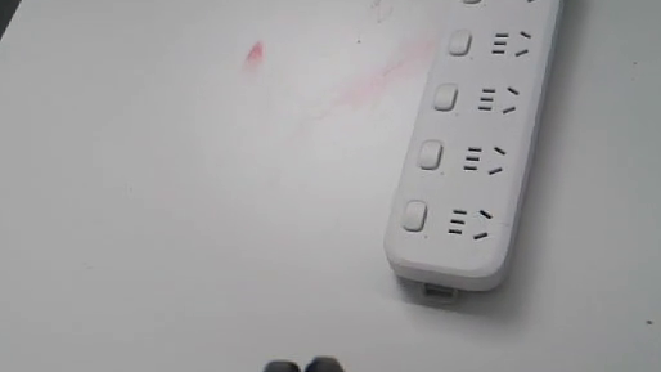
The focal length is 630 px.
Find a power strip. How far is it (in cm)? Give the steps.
Location: (457, 204)
Endpoints: (417, 117), (533, 143)
Size in pixels = √((533 − 417)² + (143 − 117)²) = 119 px
Real size ≈ 7.2 cm
Depth = focal length × real size / size in pixels = 630 × 7.2 / 119 = 38.1 cm
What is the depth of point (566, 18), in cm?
42.6
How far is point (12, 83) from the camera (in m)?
0.606
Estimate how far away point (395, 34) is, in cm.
47.1
